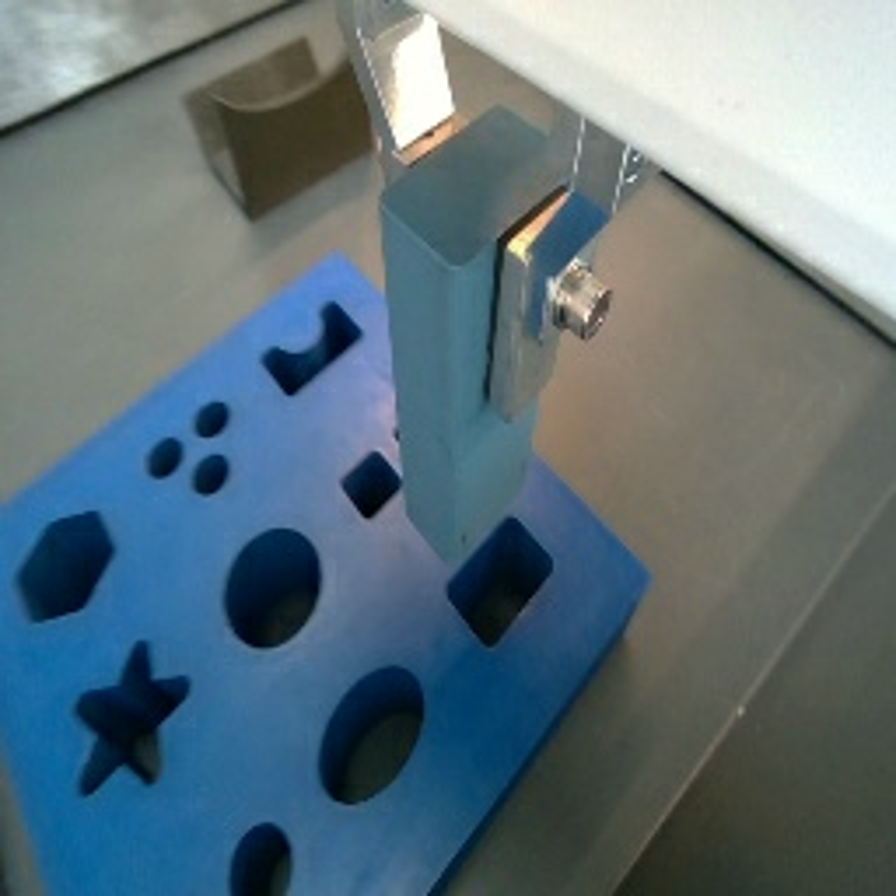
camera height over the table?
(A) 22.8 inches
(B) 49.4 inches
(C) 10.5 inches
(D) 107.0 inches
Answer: C
